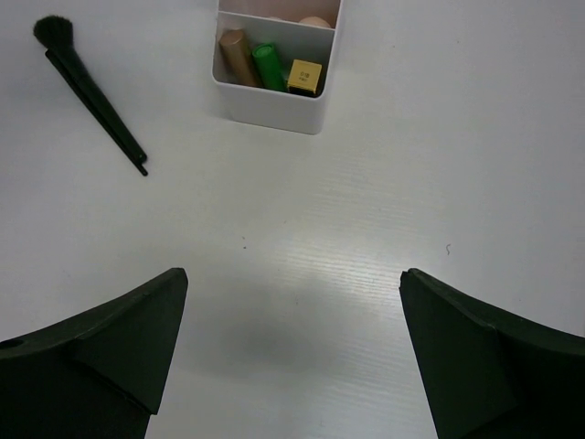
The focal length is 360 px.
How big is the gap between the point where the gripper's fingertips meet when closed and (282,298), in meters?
0.18

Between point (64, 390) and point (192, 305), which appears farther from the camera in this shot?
point (192, 305)

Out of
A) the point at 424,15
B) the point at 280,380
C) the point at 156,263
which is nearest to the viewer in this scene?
the point at 280,380

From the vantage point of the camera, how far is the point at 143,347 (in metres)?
0.11

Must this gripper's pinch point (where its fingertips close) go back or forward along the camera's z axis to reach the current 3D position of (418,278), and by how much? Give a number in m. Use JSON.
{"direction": "back", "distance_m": 0.019}

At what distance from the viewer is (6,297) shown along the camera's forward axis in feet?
1.09

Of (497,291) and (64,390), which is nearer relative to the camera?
(64,390)

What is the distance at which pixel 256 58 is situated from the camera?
11.57 inches

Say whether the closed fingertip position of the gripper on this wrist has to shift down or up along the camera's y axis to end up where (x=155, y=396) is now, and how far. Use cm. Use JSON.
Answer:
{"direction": "down", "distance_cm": 3.5}

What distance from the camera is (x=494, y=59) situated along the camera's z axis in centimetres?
35.9

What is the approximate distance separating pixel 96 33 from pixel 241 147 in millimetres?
205

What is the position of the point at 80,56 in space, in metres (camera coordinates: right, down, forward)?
(-0.228, -0.175, 0.372)

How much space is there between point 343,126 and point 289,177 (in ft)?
0.24

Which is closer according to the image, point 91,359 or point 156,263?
point 91,359

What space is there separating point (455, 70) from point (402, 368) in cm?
29.1

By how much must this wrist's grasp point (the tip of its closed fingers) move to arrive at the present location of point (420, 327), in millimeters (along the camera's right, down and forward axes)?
(46, 15, -23)

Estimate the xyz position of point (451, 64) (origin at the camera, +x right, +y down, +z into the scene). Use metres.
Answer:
(0.153, -0.161, 0.359)

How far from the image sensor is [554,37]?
361 mm

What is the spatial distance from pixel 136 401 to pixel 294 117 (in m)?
0.26

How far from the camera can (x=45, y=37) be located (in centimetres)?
36.9

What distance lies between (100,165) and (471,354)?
36.5cm

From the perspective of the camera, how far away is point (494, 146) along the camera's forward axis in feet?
1.13

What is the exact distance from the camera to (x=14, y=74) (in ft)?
1.22

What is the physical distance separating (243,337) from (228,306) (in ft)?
0.10

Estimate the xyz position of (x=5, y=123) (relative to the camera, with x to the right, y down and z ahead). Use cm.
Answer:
(-29.9, -10.2, 36.1)

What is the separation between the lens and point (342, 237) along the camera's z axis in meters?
0.33

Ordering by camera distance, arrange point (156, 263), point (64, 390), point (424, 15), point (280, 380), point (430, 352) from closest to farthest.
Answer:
point (64, 390)
point (430, 352)
point (280, 380)
point (156, 263)
point (424, 15)
